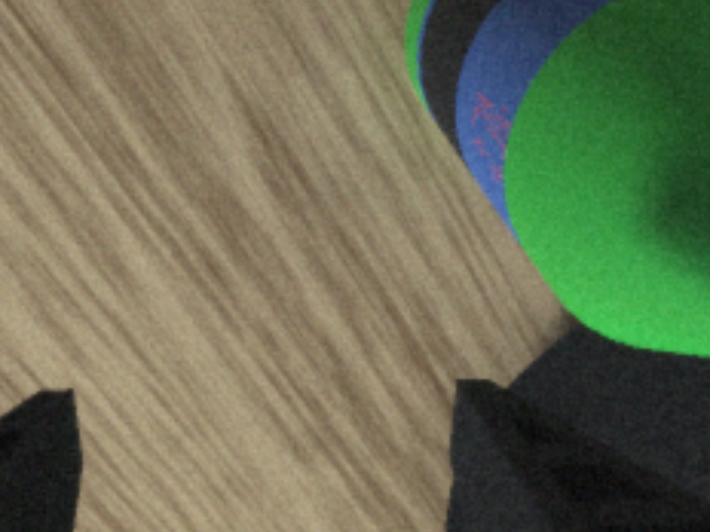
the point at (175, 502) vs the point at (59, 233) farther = the point at (175, 502)
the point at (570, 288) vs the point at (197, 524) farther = the point at (197, 524)
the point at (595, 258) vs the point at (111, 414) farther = the point at (111, 414)
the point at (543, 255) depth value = 13.8 centimeters
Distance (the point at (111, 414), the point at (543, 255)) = 16.0 centimeters
